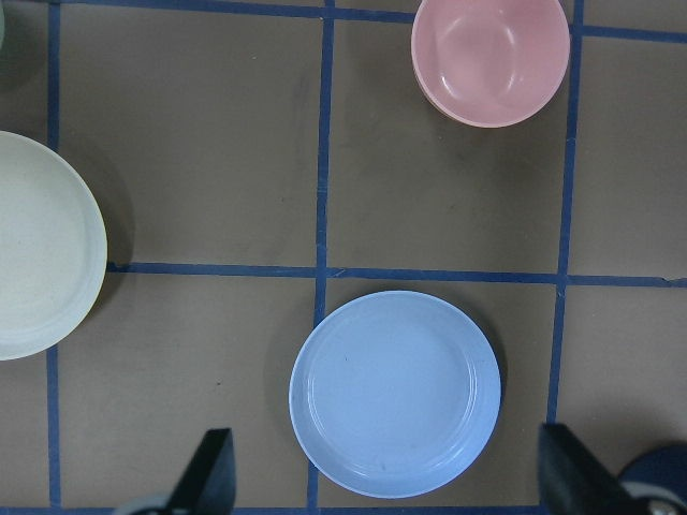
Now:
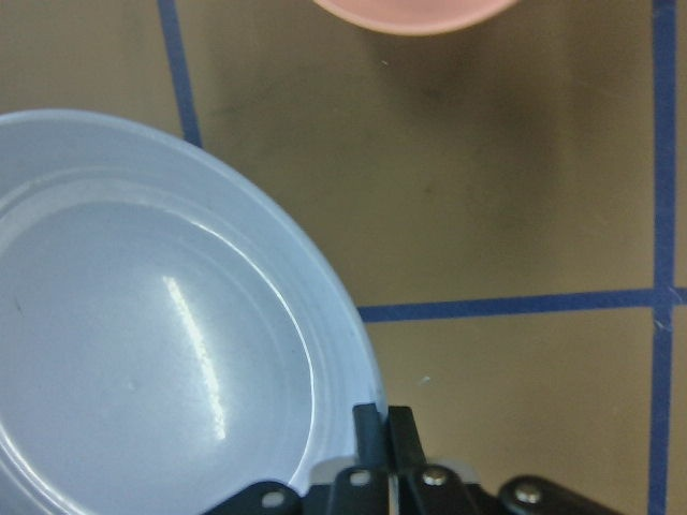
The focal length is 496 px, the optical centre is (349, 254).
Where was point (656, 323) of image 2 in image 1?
[557, 293]
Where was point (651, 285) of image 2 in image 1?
[556, 272]
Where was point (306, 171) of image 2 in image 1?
[387, 186]
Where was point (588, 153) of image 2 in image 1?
[532, 200]
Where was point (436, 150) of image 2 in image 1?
[459, 186]
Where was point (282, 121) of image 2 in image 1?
[379, 157]
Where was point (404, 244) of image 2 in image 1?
[435, 234]
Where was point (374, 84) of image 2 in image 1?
[432, 146]
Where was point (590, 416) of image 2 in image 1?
[522, 346]
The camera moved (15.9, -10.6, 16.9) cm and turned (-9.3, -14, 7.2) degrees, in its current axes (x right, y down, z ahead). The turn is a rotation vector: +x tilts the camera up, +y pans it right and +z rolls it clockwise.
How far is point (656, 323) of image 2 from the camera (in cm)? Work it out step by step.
In image 1: (557, 293)
Lens distortion: small
With the camera's turn undone = (557, 293) rotated by (9.3, 14, -7.2) degrees = (719, 173)
Disparity in y = 173 − 323 = -150 px
Pixels from centre = 173 − 254 = -81 px
Depth = (focal length × move down − pixels from centre × move ahead) / disparity = (496 × (-10.6) − (-81) × 16.9) / (-150) = (-5257.6 − (-1368.9)) / (-150) = -3888.7 / (-150) = 25.9 cm
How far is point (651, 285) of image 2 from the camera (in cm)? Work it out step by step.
In image 1: (556, 272)
Lens distortion: small
With the camera's turn undone = (556, 272) rotated by (9.3, 14, -7.2) degrees = (717, 148)
Disparity in y = 148 − 285 = -137 px
Pixels from centre = 148 − 254 = -106 px
Depth = (focal length × move down − pixels from centre × move ahead) / disparity = (496 × (-10.6) − (-106) × 16.9) / (-137) = (-5257.6 − (-1791.4)) / (-137) = -3466.2 / (-137) = 25.3 cm
